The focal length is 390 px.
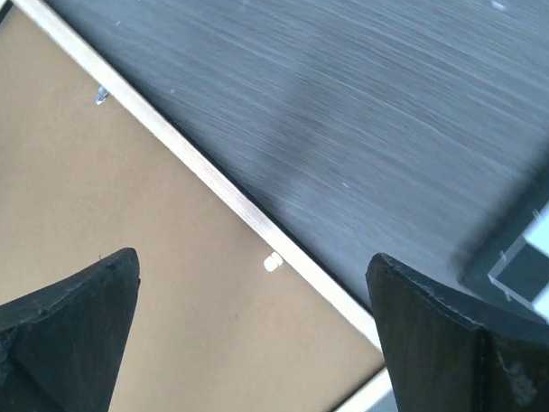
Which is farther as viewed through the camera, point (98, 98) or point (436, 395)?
point (98, 98)

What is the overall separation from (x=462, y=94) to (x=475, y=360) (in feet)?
0.83

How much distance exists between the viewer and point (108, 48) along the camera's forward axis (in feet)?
1.00

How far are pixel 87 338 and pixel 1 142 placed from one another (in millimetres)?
291

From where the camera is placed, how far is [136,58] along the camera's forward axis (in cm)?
30.3

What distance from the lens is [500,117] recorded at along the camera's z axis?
0.931 ft

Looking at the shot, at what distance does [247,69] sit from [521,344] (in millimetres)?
271

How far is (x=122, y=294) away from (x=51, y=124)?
0.24 meters

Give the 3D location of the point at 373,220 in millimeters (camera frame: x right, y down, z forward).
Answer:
(76, 12, 303)

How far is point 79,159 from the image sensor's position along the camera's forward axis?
0.31 m

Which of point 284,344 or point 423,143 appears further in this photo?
point 284,344

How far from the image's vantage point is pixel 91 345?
4.13 inches

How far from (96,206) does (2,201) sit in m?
0.09

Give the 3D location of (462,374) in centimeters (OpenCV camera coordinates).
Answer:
(3.9, 3.5, 8.2)

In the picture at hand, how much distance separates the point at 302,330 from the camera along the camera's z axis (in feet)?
1.05

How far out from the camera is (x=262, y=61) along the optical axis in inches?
11.60

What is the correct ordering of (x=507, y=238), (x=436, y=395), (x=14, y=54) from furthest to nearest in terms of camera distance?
1. (x=14, y=54)
2. (x=507, y=238)
3. (x=436, y=395)

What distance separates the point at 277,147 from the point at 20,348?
0.24 meters

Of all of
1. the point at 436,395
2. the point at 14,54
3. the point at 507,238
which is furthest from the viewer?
the point at 14,54

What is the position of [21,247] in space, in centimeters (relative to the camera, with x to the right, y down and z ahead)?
(-21.8, 3.5, 32.5)

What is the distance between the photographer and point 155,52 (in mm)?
301

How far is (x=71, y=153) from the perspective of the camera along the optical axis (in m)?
0.31
